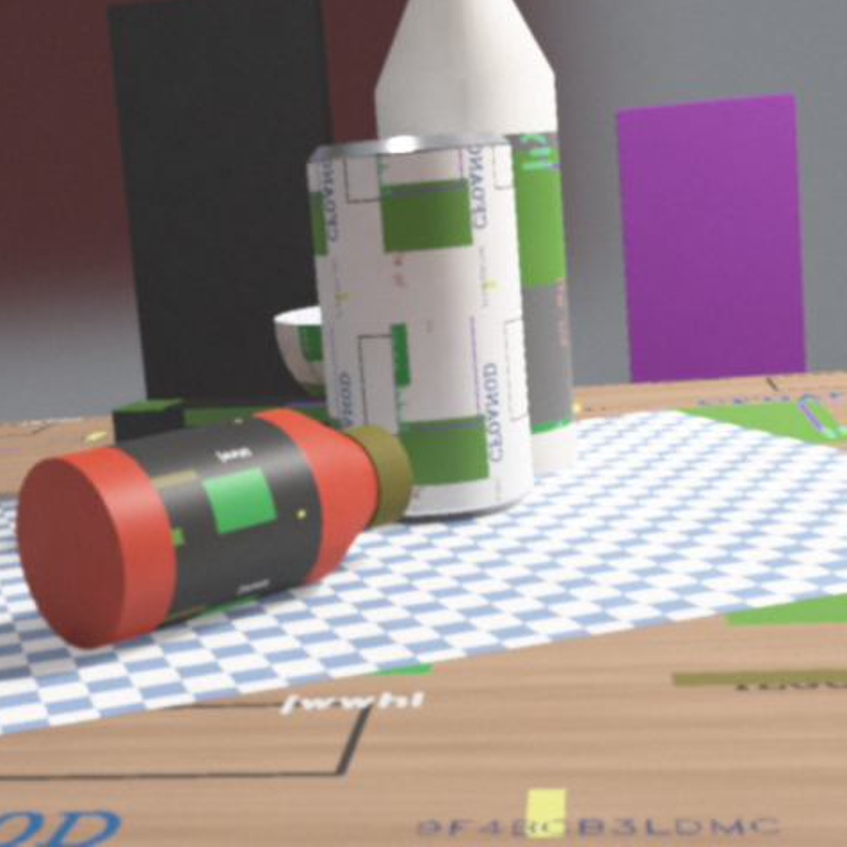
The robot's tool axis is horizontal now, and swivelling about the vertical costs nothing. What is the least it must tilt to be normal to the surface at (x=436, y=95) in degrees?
0 degrees
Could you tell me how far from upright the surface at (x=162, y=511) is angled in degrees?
25 degrees
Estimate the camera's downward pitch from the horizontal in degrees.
9 degrees
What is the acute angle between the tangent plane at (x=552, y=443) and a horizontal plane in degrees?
90 degrees
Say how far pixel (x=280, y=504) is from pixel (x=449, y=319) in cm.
11.2 cm
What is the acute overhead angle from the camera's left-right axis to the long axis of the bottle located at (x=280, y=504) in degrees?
46 degrees
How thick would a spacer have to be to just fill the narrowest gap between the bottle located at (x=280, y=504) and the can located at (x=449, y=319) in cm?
3.1 cm
